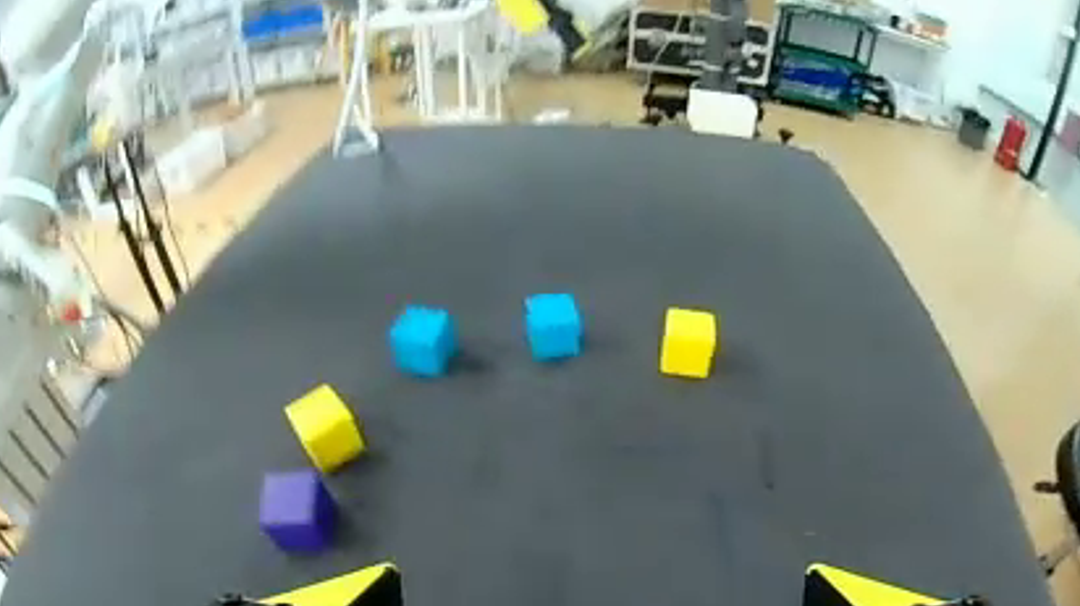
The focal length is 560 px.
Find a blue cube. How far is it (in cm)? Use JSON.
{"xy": [423, 334], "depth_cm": 32.7}
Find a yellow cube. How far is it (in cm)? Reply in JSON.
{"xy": [323, 423], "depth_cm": 26.9}
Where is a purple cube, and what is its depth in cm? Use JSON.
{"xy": [300, 515], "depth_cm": 22.7}
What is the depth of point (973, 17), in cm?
325.0
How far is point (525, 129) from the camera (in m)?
0.659
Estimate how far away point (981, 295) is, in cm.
192.5
